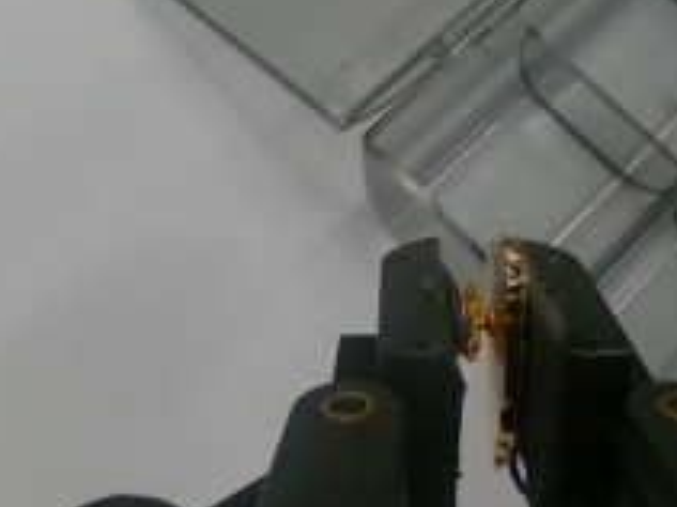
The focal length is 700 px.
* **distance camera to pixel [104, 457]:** 18.9 cm
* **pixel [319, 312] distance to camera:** 19.6 cm
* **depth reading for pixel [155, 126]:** 21.3 cm
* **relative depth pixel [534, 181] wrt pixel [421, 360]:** 12.2 cm
